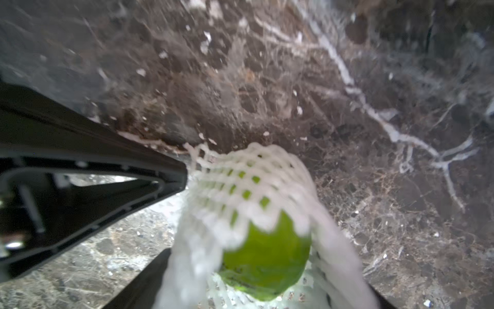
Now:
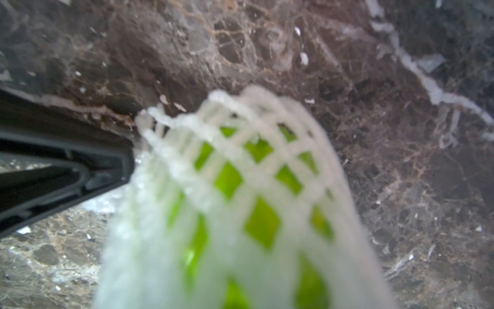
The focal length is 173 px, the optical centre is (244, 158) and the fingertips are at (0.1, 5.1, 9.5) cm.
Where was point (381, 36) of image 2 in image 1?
[353, 96]
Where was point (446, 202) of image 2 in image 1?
[408, 212]
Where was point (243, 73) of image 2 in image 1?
[257, 119]
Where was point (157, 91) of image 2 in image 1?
[197, 130]
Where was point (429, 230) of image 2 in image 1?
[397, 235]
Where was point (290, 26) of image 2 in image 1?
[289, 89]
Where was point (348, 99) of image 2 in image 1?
[331, 137]
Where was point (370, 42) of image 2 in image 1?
[345, 100]
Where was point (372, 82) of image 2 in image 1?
[348, 126]
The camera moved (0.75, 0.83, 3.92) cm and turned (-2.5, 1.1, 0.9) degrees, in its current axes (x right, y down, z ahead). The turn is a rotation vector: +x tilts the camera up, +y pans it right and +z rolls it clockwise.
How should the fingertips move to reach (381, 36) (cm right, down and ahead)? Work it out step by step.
Match in image 1: (353, 96)
Lens distortion: small
Corrected for the turn = (353, 96) rotated by (2.5, -1.1, -0.9) degrees = (349, 86)
Parallax in y = 86 - 36 = 50 px
Pixels from centre = 86 - 158 = -72 px
Depth = (focal length × move down - pixels from centre × move ahead) / parallax = (173 × 0.83 - (-72) × 3.92) / 50 = (143.59 - (-282.24)) / 50 = 425.83 / 50 = 8.5 cm
Right of the camera ≈ 6.8 cm
Down from the camera ≈ -5.6 cm
Offset = (right, down, depth) - fingertips = (6.8, -5.6, 8.5) - (0.1, 5.1, 9.5) = (6.7, -10.7, -1.0) cm
Between the fingers? no
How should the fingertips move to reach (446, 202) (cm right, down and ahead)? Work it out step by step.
Match in image 1: (408, 212)
Lens distortion: small
Corrected for the turn = (408, 212) rotated by (2.5, -1.1, -0.9) degrees = (401, 200)
Parallax in x = 401 - 446 = -45 px
Pixels from centre = 401 - 244 = 157 px
Depth = (focal length × move right - pixels from centre × move ahead) / parallax = (173 × 0.75 - 157 × 3.92) / (-45) = (129.75 - 615.44) / (-45) = -485.69 / (-45) = 10.8 cm
Right of the camera ≈ 12.6 cm
Down from the camera ≈ 2.5 cm
Offset = (right, down, depth) - fingertips = (12.6, 2.5, 10.8) - (0.1, 5.1, 9.5) = (12.5, -2.6, 1.3) cm
Between the fingers? no
